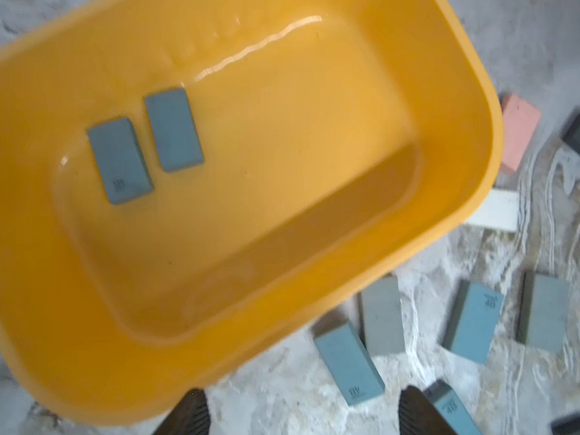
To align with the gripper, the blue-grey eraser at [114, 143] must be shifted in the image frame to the right.
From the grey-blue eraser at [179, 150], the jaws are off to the right as seen in the photo.
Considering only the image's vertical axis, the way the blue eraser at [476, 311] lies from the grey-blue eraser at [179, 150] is down.
